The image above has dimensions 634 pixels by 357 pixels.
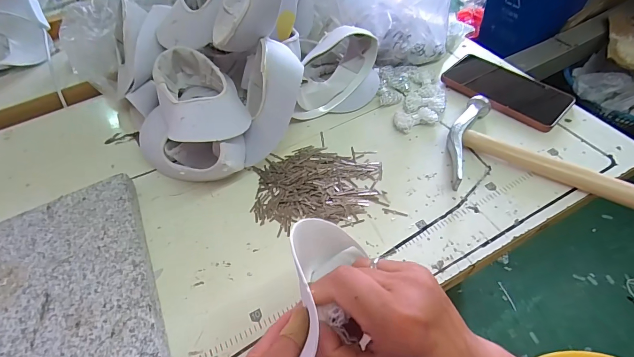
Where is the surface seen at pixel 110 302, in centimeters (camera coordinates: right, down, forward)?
(-19.9, 12.0, 32.2)

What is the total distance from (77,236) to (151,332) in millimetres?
157

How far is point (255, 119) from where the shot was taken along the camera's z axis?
0.410m

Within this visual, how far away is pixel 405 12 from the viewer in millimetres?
562

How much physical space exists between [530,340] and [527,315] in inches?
2.70

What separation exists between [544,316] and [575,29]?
1.118 metres

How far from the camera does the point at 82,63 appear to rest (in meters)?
0.521

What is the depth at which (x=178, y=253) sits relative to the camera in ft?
1.240

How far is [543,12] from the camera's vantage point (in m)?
1.357

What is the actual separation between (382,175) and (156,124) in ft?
0.989

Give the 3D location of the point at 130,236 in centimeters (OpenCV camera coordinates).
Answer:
(-20.4, 6.3, 36.6)

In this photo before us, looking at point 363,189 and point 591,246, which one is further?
point 591,246

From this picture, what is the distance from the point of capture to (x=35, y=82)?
56.2 cm

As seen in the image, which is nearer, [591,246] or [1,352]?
[1,352]

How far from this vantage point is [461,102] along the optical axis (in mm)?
472

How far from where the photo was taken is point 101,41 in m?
0.516

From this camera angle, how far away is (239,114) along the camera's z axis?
402 millimetres

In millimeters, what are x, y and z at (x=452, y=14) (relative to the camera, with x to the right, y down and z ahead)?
(777, -945, 1921)

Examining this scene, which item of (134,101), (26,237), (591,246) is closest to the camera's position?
(26,237)

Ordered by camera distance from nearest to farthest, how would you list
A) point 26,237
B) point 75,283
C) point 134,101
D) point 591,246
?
point 75,283
point 26,237
point 134,101
point 591,246

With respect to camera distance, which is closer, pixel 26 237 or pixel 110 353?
pixel 110 353

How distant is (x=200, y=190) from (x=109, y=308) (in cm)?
16.4

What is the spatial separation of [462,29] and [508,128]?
0.221m
